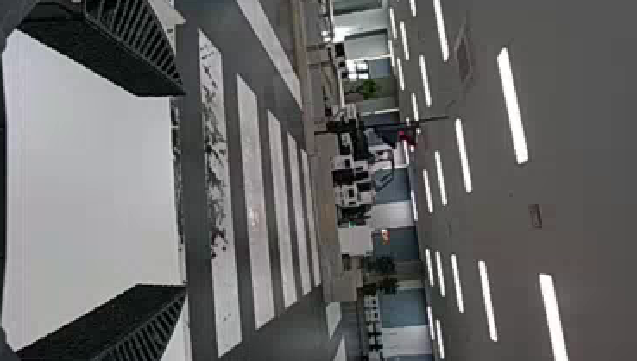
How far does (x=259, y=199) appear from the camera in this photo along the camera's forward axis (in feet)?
11.79

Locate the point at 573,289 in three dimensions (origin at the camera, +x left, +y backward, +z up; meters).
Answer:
(-2.203, -3.180, -0.940)

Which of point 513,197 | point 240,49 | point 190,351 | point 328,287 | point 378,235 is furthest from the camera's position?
point 378,235

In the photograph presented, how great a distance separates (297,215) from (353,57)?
29.127ft

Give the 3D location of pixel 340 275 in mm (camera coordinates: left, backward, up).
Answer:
(-451, -7548, -1925)

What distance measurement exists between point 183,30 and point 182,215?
1.25 m

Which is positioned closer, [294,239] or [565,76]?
[565,76]

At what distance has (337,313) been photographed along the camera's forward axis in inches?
308.47

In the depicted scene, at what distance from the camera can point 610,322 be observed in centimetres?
272.1

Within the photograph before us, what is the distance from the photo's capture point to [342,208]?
9.89 metres

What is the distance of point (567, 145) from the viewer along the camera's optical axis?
304.9 centimetres

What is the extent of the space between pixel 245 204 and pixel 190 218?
3.255ft

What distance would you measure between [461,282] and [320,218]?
3.34m

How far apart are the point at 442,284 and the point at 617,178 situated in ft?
26.44

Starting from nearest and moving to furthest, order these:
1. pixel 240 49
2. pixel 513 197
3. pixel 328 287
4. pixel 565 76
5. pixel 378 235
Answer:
pixel 565 76, pixel 240 49, pixel 513 197, pixel 328 287, pixel 378 235

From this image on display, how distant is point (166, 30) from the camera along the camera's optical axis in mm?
2176

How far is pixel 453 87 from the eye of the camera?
6.46m

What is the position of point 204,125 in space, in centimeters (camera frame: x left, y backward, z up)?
(78.9, -260.5, 38.2)

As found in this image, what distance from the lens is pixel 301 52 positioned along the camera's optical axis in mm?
7230

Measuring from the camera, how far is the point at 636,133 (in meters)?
2.24

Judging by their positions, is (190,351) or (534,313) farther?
(534,313)

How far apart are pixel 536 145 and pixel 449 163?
397.2 centimetres

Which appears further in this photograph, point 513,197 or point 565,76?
point 513,197
